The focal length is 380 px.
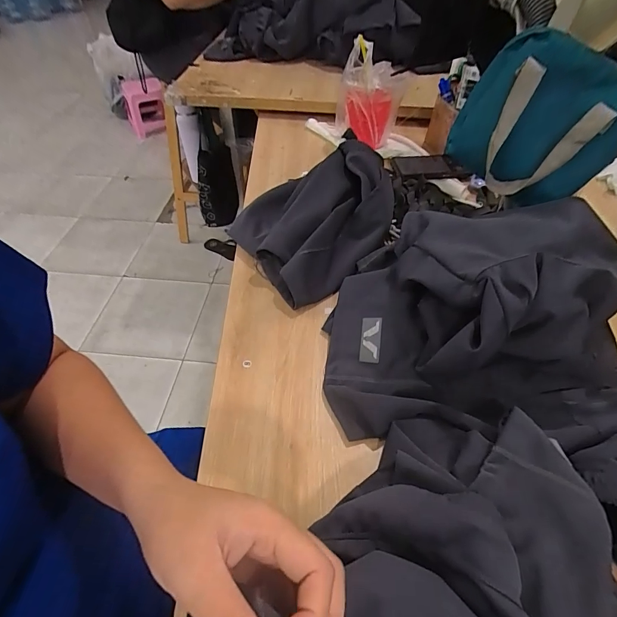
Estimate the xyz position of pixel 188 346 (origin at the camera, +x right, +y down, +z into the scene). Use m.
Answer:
(-0.460, 0.146, 1.436)

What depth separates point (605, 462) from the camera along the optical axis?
1.163 ft

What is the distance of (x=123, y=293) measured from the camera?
165.3cm

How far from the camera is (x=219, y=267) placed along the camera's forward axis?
1731mm

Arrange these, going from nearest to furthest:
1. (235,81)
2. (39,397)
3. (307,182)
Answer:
(39,397) < (307,182) < (235,81)

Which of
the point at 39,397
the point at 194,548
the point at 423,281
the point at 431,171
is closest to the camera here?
the point at 194,548

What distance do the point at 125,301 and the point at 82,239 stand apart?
24.96 inches

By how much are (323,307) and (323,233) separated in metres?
0.116

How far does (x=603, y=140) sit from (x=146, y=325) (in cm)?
148.6

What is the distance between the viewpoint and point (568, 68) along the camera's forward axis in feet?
1.425

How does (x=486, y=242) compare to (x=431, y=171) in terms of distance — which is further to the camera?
(x=431, y=171)

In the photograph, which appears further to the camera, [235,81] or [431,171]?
[235,81]

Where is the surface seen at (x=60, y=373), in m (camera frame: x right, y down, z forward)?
(-0.212, 0.056, 0.321)

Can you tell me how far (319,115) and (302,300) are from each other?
0.621 meters

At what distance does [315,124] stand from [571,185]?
61.6 centimetres

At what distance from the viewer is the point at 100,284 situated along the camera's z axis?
1675 mm

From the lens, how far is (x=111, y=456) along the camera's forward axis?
9.97 inches

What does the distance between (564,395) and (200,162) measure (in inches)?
48.03

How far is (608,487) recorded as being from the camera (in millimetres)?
343

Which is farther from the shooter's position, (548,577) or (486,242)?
(486,242)

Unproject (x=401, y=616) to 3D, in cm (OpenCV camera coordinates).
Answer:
(5.8, 19.2, 23.0)

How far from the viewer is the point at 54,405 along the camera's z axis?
29.6 centimetres

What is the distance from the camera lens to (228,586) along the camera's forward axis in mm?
181
